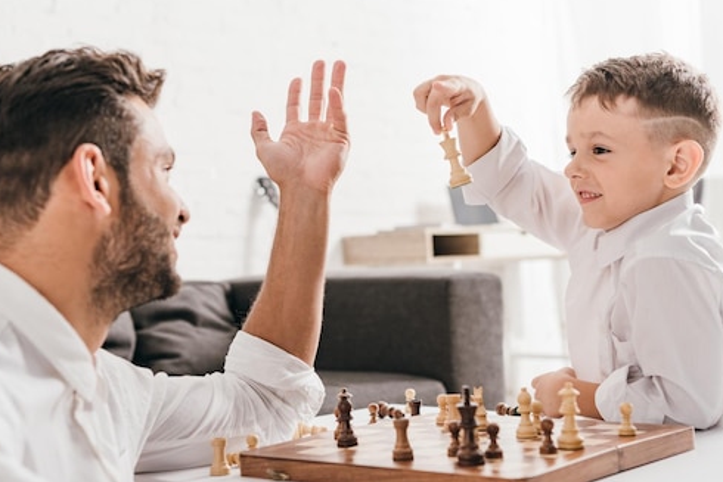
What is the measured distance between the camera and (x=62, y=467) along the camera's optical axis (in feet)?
3.69

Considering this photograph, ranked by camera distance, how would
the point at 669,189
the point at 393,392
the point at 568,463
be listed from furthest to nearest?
the point at 393,392 > the point at 669,189 > the point at 568,463

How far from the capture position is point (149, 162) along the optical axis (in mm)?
1265

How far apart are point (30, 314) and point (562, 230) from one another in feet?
3.85

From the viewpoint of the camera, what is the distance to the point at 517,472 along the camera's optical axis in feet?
3.85

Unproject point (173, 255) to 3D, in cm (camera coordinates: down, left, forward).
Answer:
(2, 21, 128)

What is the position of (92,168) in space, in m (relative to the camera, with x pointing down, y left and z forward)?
(-0.07, 0.28, 1.19)

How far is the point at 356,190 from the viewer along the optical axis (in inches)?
196

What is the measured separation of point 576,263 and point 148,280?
0.91 meters

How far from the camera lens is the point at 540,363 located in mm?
5907

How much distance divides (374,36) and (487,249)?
3.58ft

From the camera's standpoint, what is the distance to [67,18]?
404 cm

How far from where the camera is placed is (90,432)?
3.84ft

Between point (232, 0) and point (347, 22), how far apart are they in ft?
2.11

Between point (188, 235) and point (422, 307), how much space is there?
115 centimetres

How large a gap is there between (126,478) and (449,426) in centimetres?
37

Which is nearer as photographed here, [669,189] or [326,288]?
[669,189]

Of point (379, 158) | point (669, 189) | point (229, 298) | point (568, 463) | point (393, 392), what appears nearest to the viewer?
point (568, 463)

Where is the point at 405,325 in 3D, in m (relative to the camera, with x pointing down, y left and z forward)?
(0.26, -0.14, 3.65)

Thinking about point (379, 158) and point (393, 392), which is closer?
point (393, 392)

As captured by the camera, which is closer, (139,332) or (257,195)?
(139,332)

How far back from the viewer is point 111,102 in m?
1.23

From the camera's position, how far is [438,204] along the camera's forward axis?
5367mm
